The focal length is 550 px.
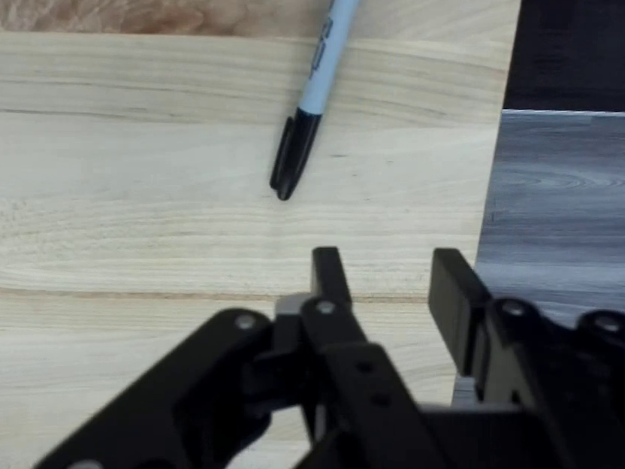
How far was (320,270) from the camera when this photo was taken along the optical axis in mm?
150

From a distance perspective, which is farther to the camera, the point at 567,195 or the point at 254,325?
the point at 567,195

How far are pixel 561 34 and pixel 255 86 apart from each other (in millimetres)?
1024

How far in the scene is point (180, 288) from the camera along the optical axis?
0.32 metres

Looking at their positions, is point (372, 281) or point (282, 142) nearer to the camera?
point (282, 142)

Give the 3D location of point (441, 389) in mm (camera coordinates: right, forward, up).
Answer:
(81, 355, -99)

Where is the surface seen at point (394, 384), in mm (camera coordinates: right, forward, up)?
(14, 94, -25)

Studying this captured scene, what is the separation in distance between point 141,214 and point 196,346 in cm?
20.3

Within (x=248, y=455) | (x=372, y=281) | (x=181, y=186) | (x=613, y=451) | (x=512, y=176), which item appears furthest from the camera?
(x=512, y=176)

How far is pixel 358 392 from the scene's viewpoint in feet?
0.30

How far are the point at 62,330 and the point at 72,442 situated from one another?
26.8 cm

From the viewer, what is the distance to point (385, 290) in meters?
0.32

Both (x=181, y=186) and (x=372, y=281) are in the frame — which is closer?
(x=181, y=186)

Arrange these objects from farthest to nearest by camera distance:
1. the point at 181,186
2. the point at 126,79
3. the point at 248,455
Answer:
1. the point at 248,455
2. the point at 181,186
3. the point at 126,79

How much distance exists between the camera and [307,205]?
0.30m

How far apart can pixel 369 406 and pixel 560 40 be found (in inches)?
47.08

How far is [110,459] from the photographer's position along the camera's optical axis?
0.08 m

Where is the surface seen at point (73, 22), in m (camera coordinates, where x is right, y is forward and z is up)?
(-0.114, 0.257, 0.101)

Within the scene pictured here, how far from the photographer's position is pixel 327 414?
0.10 metres

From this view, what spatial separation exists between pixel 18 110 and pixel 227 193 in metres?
0.11

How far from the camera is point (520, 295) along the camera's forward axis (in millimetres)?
1350

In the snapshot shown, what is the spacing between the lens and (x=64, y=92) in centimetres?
26.9

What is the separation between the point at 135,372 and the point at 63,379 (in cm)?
4.6
